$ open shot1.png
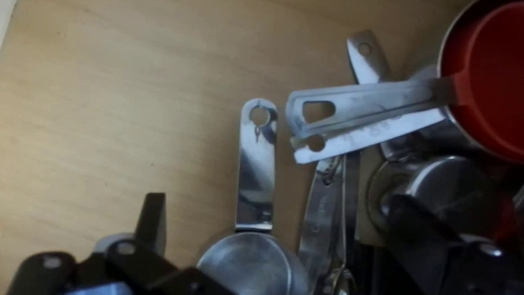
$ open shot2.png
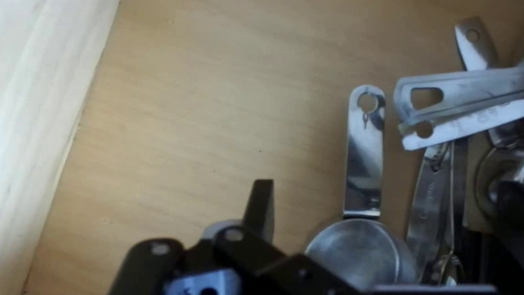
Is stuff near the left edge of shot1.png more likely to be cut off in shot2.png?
No
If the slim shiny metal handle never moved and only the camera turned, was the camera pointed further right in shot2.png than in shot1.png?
No
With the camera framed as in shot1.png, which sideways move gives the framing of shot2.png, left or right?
Left
